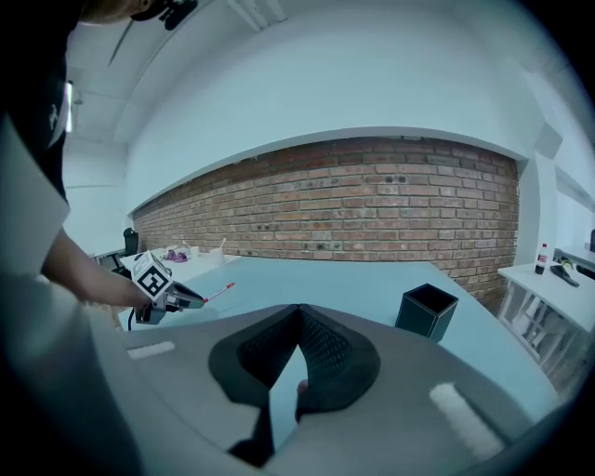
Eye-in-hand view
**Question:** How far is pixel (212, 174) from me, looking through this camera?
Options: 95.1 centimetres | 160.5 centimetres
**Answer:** 95.1 centimetres

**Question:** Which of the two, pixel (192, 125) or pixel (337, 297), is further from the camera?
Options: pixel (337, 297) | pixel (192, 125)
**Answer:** pixel (192, 125)

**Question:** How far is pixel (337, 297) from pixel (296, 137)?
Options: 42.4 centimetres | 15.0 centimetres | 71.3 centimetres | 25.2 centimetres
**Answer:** 71.3 centimetres

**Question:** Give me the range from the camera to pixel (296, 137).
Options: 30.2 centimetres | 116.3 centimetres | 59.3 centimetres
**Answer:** 59.3 centimetres

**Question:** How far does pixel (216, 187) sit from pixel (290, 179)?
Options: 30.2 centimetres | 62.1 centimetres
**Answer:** 62.1 centimetres

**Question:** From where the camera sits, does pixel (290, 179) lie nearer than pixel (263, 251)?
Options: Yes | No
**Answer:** Yes

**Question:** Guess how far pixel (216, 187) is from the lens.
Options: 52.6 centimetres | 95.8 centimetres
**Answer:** 95.8 centimetres

